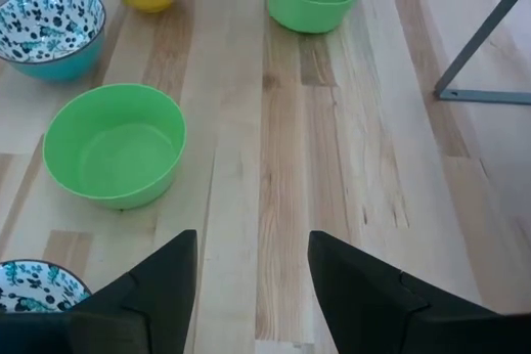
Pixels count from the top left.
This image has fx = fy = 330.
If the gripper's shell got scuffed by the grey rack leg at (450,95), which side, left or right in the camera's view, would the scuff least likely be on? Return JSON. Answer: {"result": "left"}
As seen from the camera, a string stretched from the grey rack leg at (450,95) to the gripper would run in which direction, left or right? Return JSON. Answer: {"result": "left"}
